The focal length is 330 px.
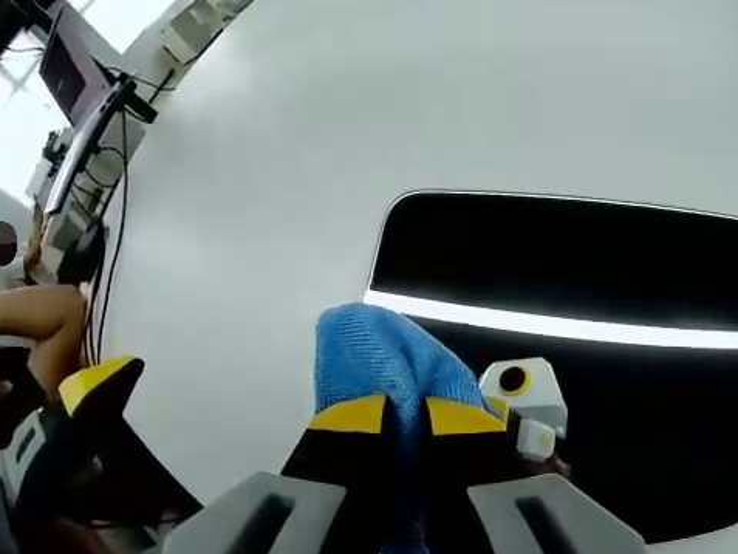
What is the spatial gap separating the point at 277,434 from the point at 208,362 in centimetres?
7.6

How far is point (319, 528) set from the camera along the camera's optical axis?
0.05 metres

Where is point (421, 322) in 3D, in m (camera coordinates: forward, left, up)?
(0.148, -0.024, -0.021)

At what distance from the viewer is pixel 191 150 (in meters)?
0.32

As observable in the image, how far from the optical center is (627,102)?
136mm

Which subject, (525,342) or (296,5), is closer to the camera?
(525,342)

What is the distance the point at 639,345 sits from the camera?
102 mm

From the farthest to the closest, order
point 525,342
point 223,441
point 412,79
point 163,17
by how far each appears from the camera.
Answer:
point 163,17 > point 412,79 > point 223,441 > point 525,342

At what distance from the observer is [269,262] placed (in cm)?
20.3

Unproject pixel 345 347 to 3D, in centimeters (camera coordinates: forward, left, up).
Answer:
(11.7, 0.9, -2.6)

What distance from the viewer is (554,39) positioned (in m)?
0.17

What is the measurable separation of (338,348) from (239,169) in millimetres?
205

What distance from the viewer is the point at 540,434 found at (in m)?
0.10

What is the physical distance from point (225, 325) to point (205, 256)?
0.07 meters

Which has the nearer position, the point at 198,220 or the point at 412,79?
the point at 412,79

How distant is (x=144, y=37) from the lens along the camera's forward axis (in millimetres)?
2392

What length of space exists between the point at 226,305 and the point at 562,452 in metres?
0.21
